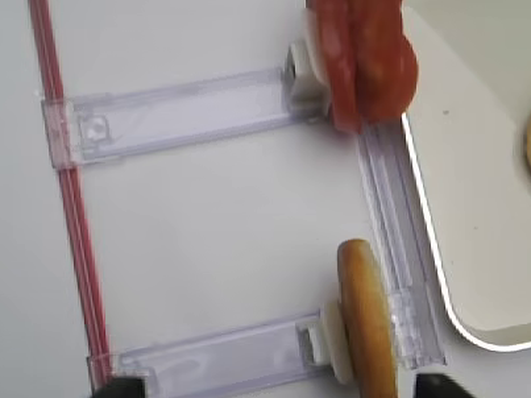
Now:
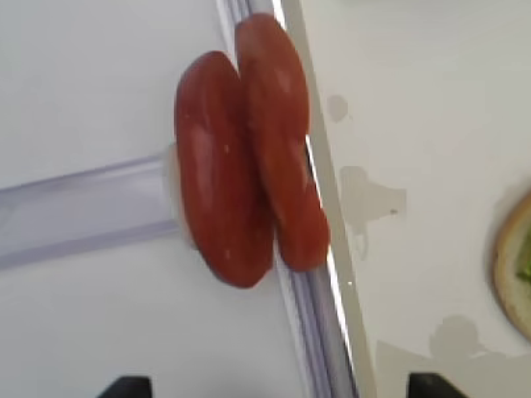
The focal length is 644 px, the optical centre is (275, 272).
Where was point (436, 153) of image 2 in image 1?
[474, 70]
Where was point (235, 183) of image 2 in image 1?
[351, 34]
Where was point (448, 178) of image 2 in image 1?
[484, 88]
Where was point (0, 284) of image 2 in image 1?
[133, 166]
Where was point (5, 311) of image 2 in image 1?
[135, 189]
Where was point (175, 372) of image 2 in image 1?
[273, 242]
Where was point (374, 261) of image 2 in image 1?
[434, 149]
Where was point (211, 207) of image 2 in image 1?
[340, 36]
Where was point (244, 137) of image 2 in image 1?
[353, 14]
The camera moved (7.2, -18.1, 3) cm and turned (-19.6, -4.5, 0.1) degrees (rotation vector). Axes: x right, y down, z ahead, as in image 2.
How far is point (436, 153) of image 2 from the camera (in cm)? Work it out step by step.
Same point in image 1: (474, 70)
Lens distortion: small
With the camera's turn undone = (474, 70) rotated by (19.6, 4.5, -0.1) degrees = (577, -227)
Parallax in y = -227 - 153 = -380 px
Pixels from centre = -227 - 272 = -499 px
Depth = (focal length * move down - pixels from centre * move ahead) / parallax = (644 * (-18.1) - (-499) * 3) / (-380) = (-11656.4 - (-1497)) / (-380) = -10159.4 / (-380) = 26.7 cm
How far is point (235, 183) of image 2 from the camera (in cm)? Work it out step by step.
Same point in image 1: (351, 34)
Lens distortion: small
With the camera's turn undone = (351, 34) rotated by (19.6, 4.5, -0.1) degrees = (426, -273)
Parallax in y = -273 - 183 = -456 px
Pixels from centre = -273 - 272 = -545 px
Depth = (focal length * move down - pixels from centre * move ahead) / parallax = (644 * (-18.1) - (-545) * 3) / (-456) = (-11656.4 - (-1635)) / (-456) = -10021.4 / (-456) = 22.0 cm
